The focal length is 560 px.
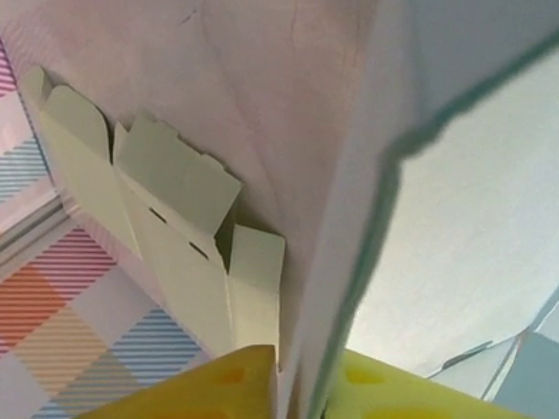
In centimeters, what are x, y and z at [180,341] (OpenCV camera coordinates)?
(-13.3, 17.6, 77.7)

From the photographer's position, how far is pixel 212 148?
0.349 metres

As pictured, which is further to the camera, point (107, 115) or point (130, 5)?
point (107, 115)

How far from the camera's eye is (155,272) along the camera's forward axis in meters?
0.518

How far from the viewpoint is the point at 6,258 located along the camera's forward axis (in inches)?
30.96

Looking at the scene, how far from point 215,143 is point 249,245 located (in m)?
0.070

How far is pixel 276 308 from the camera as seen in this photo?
39.9 centimetres

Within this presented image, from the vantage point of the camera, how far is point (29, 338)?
755mm

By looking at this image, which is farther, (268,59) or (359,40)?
(268,59)

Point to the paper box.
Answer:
(549, 103)

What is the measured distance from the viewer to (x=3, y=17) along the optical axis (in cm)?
47.3

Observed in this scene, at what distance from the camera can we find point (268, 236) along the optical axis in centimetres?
35.9

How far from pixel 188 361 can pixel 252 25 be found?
0.602 meters

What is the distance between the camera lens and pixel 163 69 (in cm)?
32.8

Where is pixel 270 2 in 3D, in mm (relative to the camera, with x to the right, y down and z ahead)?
(-3, -86, 227)

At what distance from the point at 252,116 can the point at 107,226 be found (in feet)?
1.109

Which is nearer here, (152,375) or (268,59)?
(268,59)

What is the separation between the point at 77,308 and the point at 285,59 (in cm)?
63.7
